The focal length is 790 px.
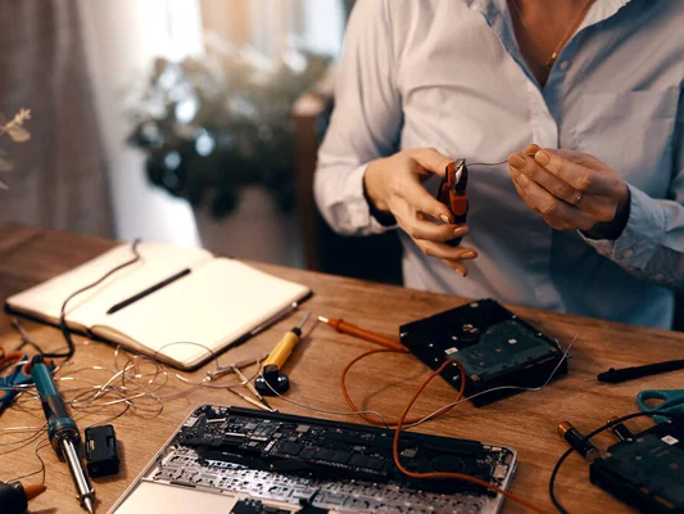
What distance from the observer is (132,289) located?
1164 millimetres

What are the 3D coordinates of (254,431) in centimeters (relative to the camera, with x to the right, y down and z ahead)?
(-9, 18, 83)

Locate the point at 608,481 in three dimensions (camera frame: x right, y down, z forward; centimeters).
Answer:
(25, 21, 74)

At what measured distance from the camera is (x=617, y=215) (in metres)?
1.03

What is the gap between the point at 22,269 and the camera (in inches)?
50.4

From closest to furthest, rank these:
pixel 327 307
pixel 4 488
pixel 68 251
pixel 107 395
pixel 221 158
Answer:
pixel 4 488
pixel 107 395
pixel 327 307
pixel 68 251
pixel 221 158

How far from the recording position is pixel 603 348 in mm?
981

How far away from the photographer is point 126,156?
8.47 feet

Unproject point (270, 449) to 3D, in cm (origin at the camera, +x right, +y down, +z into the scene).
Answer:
(-7, 19, 80)

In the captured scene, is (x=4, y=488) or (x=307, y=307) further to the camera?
(x=307, y=307)

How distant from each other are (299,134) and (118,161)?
852 mm

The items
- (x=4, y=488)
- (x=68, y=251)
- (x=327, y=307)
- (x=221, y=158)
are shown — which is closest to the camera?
(x=4, y=488)

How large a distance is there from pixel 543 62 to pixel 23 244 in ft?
2.99

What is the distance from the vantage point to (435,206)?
1.01 meters

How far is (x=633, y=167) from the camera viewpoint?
117cm

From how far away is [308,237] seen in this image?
2114 millimetres

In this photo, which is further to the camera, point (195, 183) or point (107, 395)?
point (195, 183)

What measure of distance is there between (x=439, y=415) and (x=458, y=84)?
57 centimetres

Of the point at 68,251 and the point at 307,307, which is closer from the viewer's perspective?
the point at 307,307

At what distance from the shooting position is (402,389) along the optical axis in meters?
0.92

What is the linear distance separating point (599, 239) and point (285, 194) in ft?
4.13

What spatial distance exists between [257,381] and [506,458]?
309 millimetres

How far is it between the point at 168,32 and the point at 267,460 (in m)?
2.06
